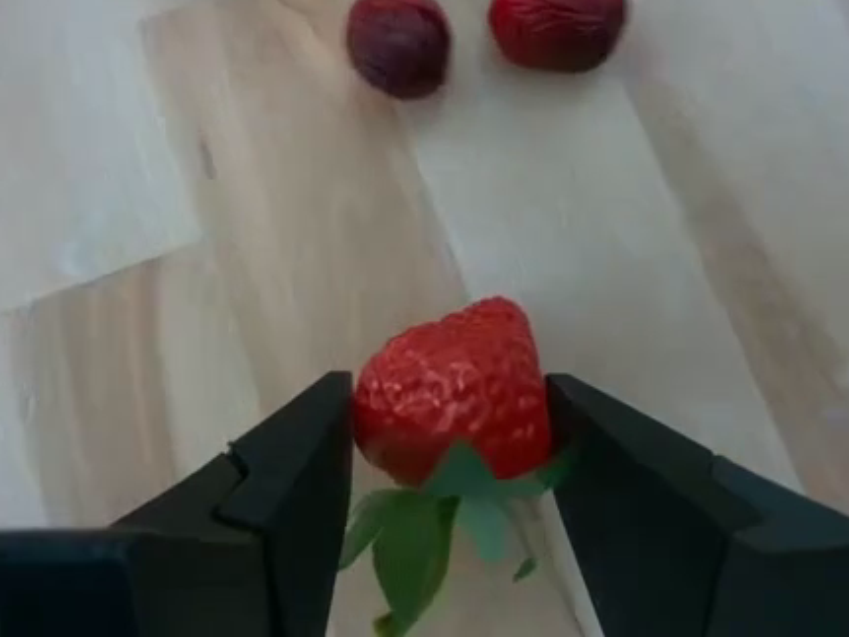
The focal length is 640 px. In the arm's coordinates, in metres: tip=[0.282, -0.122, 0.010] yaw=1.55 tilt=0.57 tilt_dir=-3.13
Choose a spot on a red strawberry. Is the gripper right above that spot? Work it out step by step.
Red strawberry: at (450, 391)
Going straight down, the gripper lands at: (450, 399)
Gap right in the image ≈ -0.001 m
Gap up in the image ≈ 0.000 m
Image right, in the arm's axes = (cos(yaw), sin(yaw)) = (cos(1.55), sin(1.55)) = (0.021, 1.000)
Image up, in the arm's axes = (-sin(yaw), cos(yaw)) = (-1.000, 0.021)
Move = gap right × image right + gap up × image up = -0.001 × (0.021, 1.000) + 0.000 × (-1.000, 0.021) = (0.000, -0.001) m
Goal = tip + move = (0.282, -0.122) + (0.000, -0.001) = (0.282, -0.123) m
Distance to move = √(0.000² + (-0.001)²) = 0.001 m
Lined up (within 0.02 m)? 0.001 < 0.02, so yes
